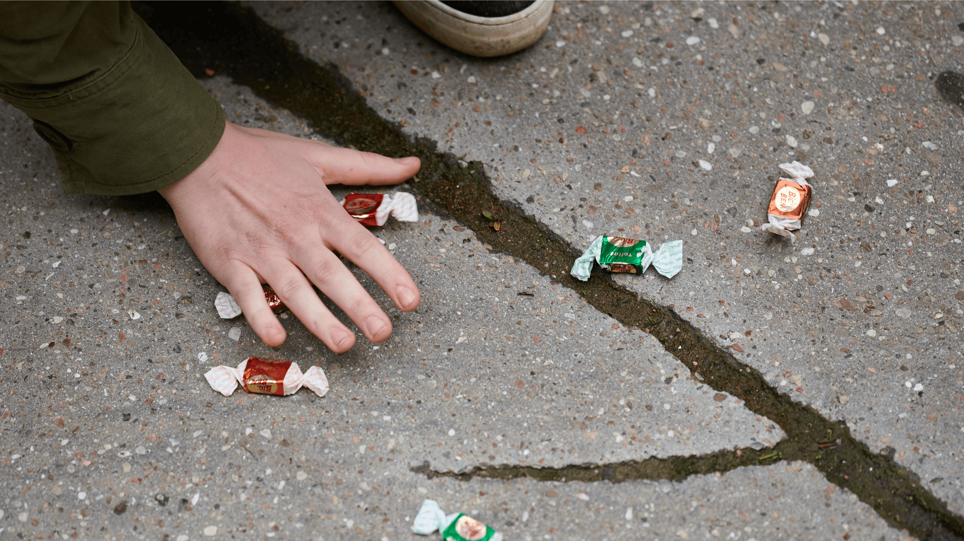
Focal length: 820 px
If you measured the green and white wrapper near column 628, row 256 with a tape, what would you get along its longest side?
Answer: 7.1 centimetres
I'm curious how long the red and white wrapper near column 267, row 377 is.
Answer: 7.8 centimetres
